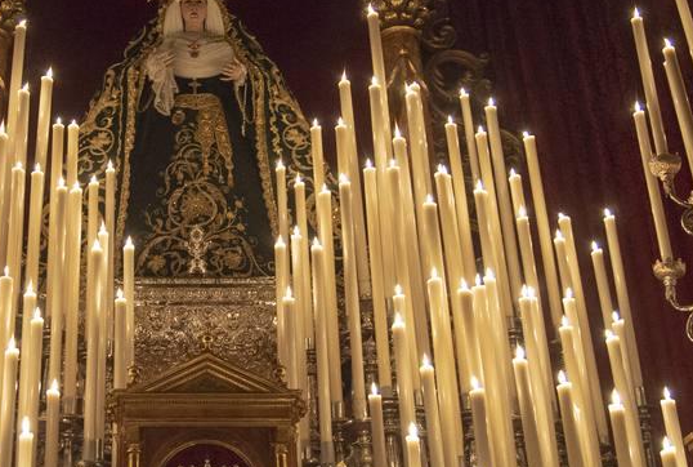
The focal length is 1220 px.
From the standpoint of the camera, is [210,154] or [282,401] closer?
[282,401]

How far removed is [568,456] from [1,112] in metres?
3.23

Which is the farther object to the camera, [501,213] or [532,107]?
[532,107]

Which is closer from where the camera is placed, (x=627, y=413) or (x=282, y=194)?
(x=627, y=413)

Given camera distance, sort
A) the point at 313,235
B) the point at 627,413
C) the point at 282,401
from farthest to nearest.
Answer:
1. the point at 313,235
2. the point at 282,401
3. the point at 627,413

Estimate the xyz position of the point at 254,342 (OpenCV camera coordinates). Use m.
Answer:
(-0.38, 0.45, 5.03)

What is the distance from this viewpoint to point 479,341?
3.67 m

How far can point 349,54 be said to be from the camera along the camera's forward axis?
20.5ft

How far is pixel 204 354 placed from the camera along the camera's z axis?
4.58 metres

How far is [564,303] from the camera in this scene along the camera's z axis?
407cm

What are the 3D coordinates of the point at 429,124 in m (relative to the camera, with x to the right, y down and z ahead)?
(0.37, -0.50, 5.72)

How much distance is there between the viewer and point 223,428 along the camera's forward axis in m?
4.51

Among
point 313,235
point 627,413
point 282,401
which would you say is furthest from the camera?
point 313,235

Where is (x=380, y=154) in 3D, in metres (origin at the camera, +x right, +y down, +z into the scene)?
(0.11, -0.28, 4.29)

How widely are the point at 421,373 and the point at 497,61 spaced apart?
3.08 meters

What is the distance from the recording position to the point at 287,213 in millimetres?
5425

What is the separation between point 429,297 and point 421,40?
96.3 inches

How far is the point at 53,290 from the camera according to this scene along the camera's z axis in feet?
14.4

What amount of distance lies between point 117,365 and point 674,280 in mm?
2174

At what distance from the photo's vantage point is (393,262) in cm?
423

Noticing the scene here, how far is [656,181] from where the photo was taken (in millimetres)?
4954

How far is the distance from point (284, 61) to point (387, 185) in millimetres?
2066

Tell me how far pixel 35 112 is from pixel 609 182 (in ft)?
8.86
